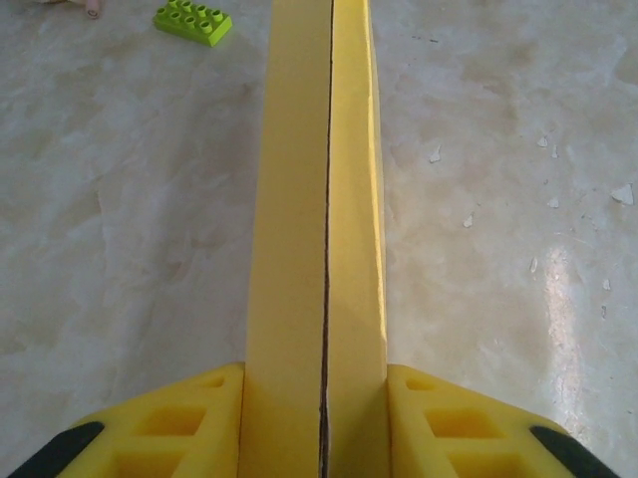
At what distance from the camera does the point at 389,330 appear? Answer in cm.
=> 21.7 centimeters or so.
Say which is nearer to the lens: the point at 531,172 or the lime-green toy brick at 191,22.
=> The point at 531,172 is in front.
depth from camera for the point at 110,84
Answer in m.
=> 0.322 meters or so.
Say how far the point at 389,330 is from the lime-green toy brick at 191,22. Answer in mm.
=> Close to 295 millimeters.
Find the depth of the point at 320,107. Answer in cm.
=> Maybe 11.1 centimeters.
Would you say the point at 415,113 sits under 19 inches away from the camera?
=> yes
